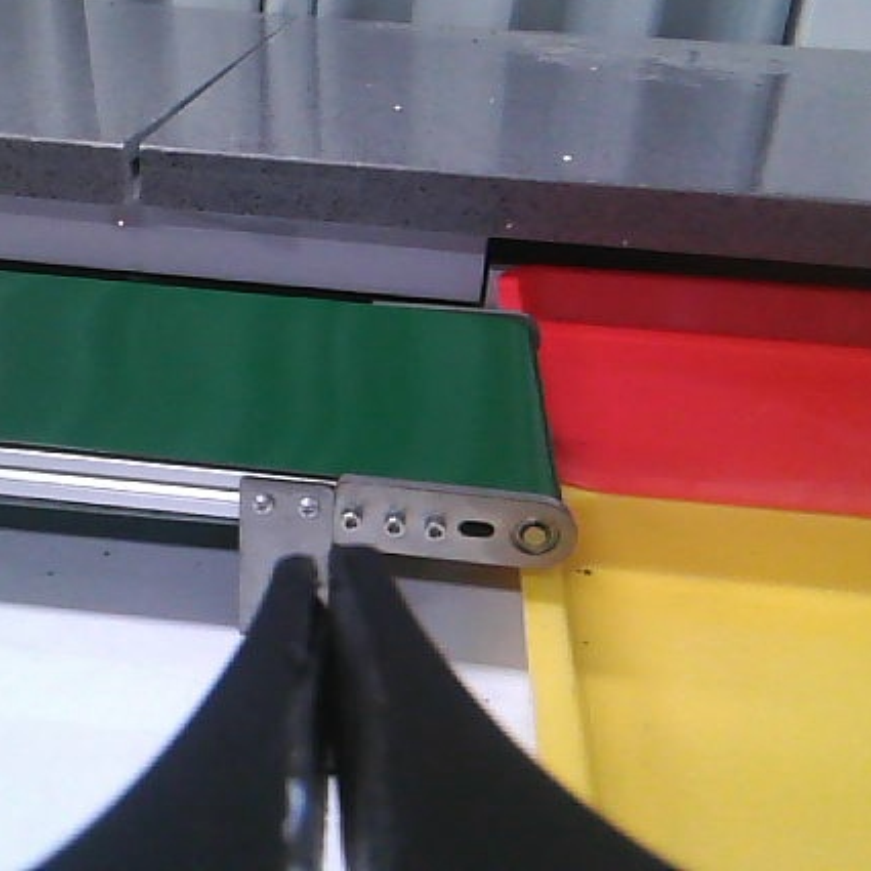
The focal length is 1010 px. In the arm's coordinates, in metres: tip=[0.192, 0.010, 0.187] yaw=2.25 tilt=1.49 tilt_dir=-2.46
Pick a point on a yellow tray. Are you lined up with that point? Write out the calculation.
Yellow tray: at (775, 689)
Going straight down, the gripper lands: below the image
Gap right in the image ≈ 0.155 m
Gap up in the image ≈ 0.181 m
Image right, in the arm's axes = (cos(yaw), sin(yaw)) = (cos(2.25), sin(2.25)) = (-0.628, 0.778)
Image up, in the arm's axes = (-sin(yaw), cos(yaw)) = (-0.778, -0.628)
Move = gap right · image right + gap up · image up = 0.155 · (-0.628, 0.778) + 0.181 · (-0.778, -0.628) = (-0.238, 0.007) m
Target = tip + move = (0.192, 0.010) + (-0.238, 0.007) = (-0.046, 0.017) m
Length of the move = √((-0.238)² + 0.007²) = 0.238 m
Lined up (within 0.02 m)? 0.238 ≥ 0.02, so no
